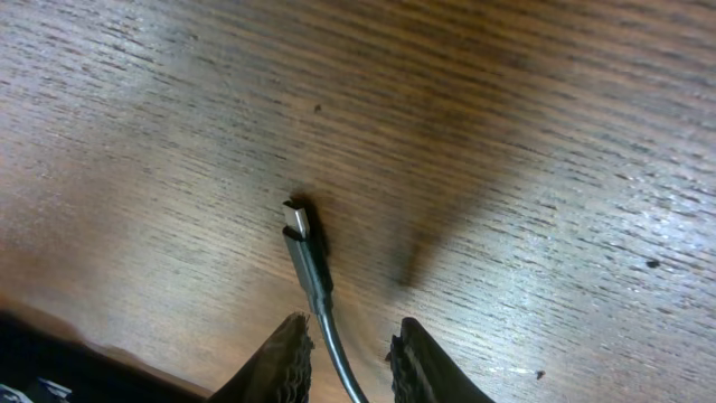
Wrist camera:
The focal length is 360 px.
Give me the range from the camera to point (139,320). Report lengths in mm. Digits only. 165
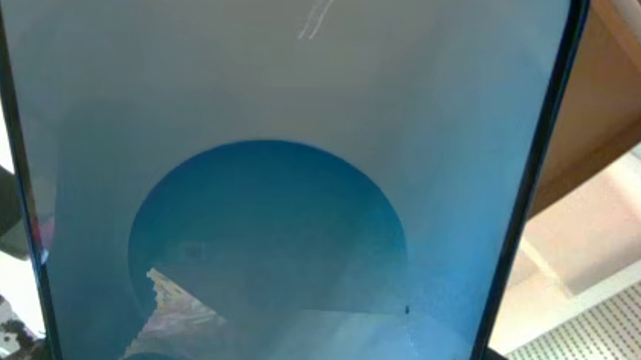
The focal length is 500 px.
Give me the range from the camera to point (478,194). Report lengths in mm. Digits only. 77
